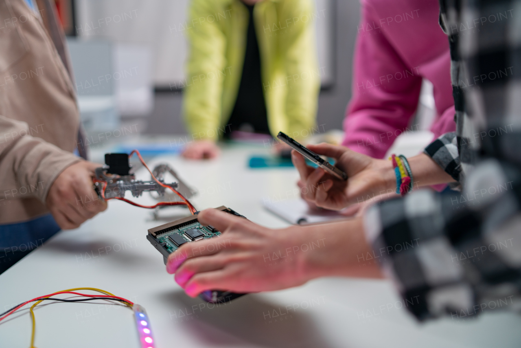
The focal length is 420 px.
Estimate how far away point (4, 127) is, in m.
0.617
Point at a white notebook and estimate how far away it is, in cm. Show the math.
Location: (300, 212)
Edges: (262, 203), (348, 218)
Size in pixels = √((348 - 262)² + (218 - 203)²) = 87 px
Physical size ≈ 15.2 cm
Distance from the camera = focal length · physical size / size in pixels = 420 · 15.2 / 87 = 73.4 cm
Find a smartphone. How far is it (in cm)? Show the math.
Location: (312, 156)
Edges: (277, 134), (347, 179)
Size in pixels = √((347 - 277)² + (179 - 134)²) = 83 px
Physical size ≈ 12.4 cm
Distance from the camera = focal length · physical size / size in pixels = 420 · 12.4 / 83 = 62.7 cm
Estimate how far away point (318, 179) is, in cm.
72.2
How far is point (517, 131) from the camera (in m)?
0.367
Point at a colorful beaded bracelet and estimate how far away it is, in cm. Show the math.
Location: (402, 174)
Edges: (398, 156), (406, 193)
Size in pixels = √((406 - 398)² + (193 - 156)²) = 38 px
Physical size ≈ 6.4 cm
Distance from the camera = focal length · physical size / size in pixels = 420 · 6.4 / 38 = 70.7 cm
